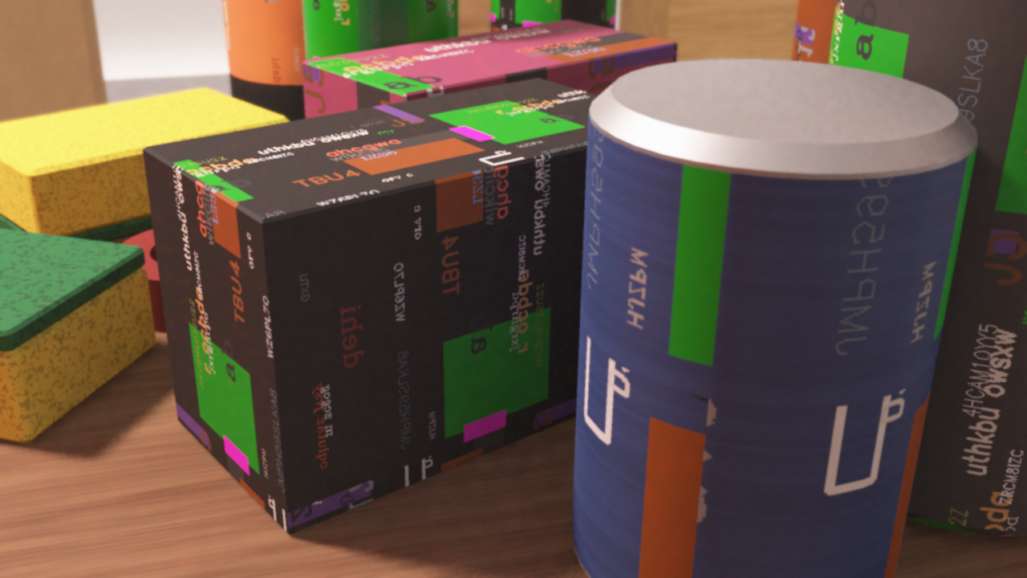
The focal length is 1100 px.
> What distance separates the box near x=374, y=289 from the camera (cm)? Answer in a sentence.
Its depth is about 25.4cm.
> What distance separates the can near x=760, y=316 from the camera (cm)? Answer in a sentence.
Its depth is about 19.4cm.
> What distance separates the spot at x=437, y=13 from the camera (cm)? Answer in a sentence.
Its depth is about 42.4cm.
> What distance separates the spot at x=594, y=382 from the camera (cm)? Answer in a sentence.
Its depth is about 22.6cm.
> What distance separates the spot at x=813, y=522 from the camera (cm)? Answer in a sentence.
Its depth is about 21.2cm.
